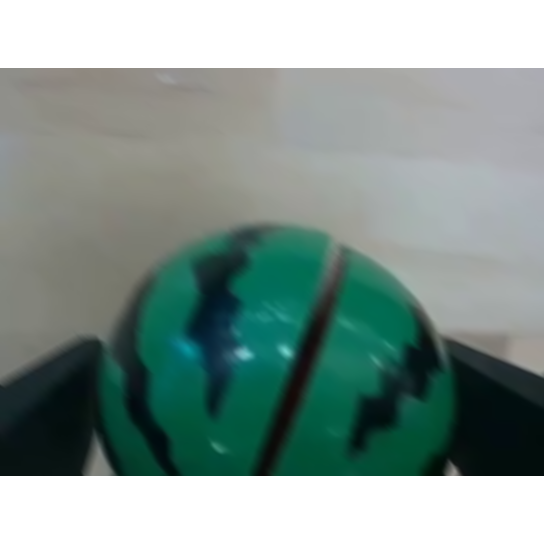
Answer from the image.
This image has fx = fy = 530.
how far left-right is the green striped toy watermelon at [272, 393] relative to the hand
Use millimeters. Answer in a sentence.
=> Relative to the jaws, the side-to-side position of the green striped toy watermelon at [272, 393] is 5mm to the left.
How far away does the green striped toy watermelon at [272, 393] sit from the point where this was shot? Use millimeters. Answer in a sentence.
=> Relative to the camera, the green striped toy watermelon at [272, 393] sits at a depth of 74mm.
